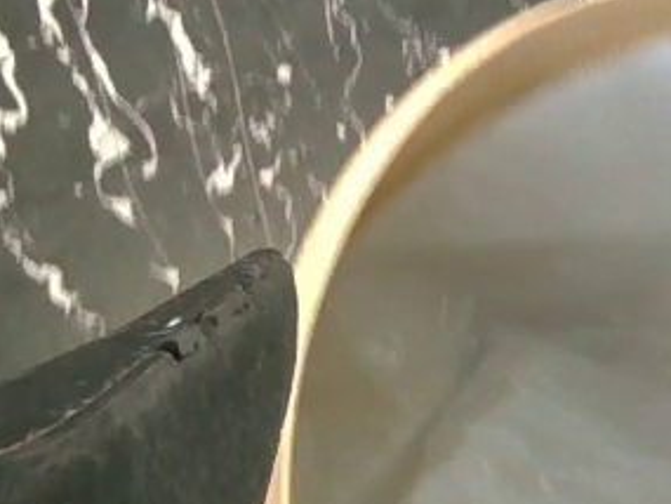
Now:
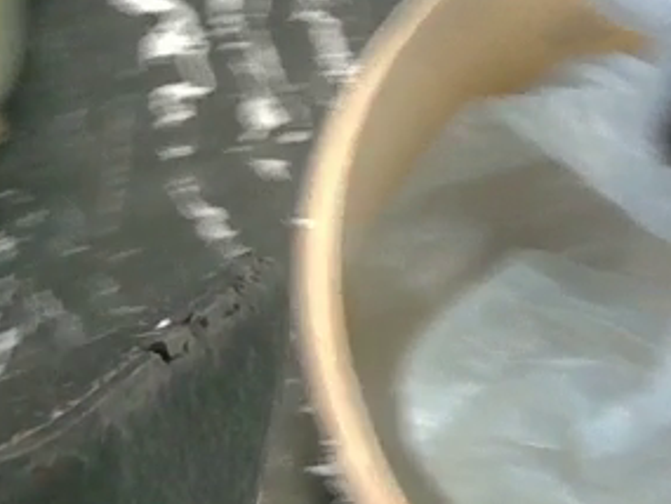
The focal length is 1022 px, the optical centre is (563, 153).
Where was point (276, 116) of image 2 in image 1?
[112, 143]
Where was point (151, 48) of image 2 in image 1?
out of view
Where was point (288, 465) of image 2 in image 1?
out of view
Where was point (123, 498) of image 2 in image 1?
on the gripper
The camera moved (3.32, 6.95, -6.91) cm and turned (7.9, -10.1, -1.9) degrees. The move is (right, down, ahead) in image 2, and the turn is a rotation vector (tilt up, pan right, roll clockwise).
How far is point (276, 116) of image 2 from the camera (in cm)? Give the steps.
Same point in image 1: (112, 143)
Lens distortion: small
Corrected for the turn = (112, 143) rotated by (-7.9, 10.1, 1.9) degrees = (310, 270)
Parallax in y = 270 - 116 = 154 px
Pixels from centre = 270 - 153 = 117 px
Depth = (focal length * move down - pixels from centre * move ahead) / parallax = (1022 * 6.95 - 117 * (-6.91)) / 154 = (7102.9 - (-808.47)) / 154 = 7911.37 / 154 = 51.4 cm
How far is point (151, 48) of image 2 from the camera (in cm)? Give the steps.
Same point in image 1: out of view, so can't triangulate
Depth by eye ~ 51.2 cm
